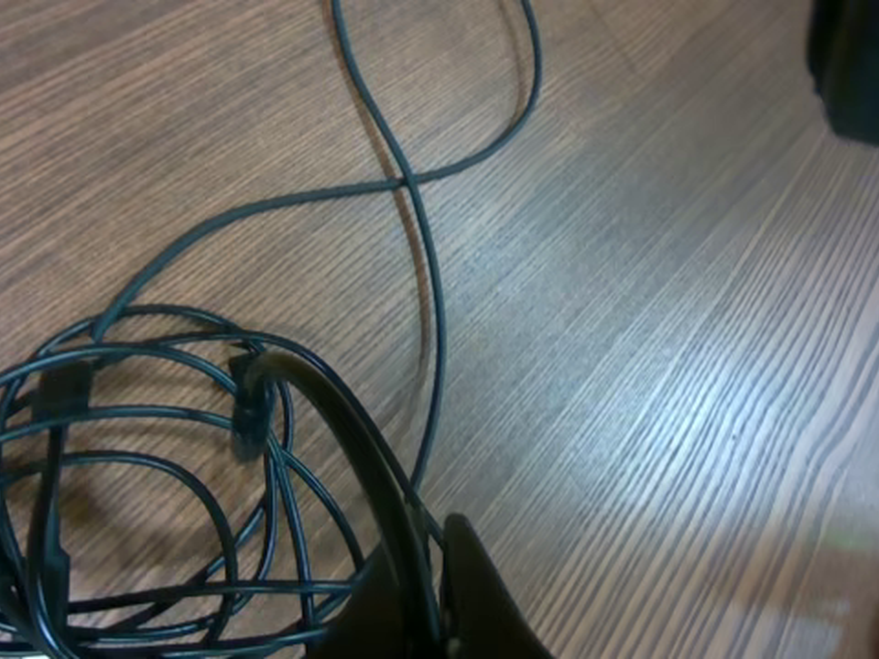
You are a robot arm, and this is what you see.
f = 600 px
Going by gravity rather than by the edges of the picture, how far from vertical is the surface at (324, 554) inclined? 90°
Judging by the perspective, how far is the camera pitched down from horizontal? 61°
